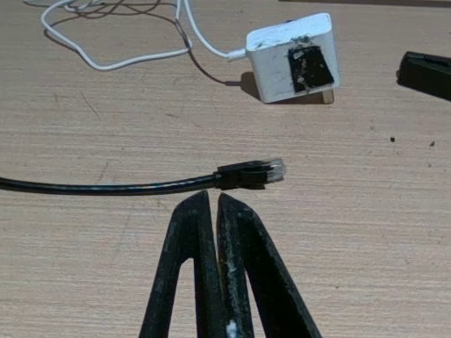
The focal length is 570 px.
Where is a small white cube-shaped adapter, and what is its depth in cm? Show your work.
Pixel: (289, 49)
Edges: (252, 67), (334, 49)
Size in the image = sqrt((334 - 252)^2 + (67 - 49)^2) = 84 px
True size ≈ 6.1 cm
Distance from the camera = focal length * true size / size in the image = 570 * 6.1 / 84 = 41.4 cm
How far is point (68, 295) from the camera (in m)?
0.32
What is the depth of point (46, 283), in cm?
32.2
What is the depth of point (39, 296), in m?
0.31
